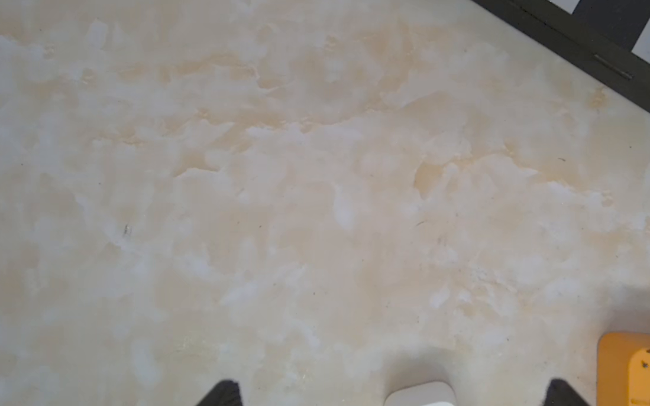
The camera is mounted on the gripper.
**What is the Euclidean distance between the point at (169, 48) and the point at (400, 185), in centimeters? Return JSON.**
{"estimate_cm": 16.2}

**The point at (560, 183) — depth, in centimeters? Return JSON.**
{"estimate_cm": 21.3}

**quick q: the point at (169, 48) farther from cam than the point at (401, 346)? Return JSON.**
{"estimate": true}

**Give me the depth of the point at (222, 374). Give it in centimeters. Return JSON.**
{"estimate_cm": 24.2}

**How far off is the point at (400, 185) from whoever took this picture, in centimeters? Return JSON.**
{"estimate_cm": 23.0}

**What's the spatial distance between the point at (401, 346) and the point at (376, 107), in centimeters? Return JSON.**
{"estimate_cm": 13.1}

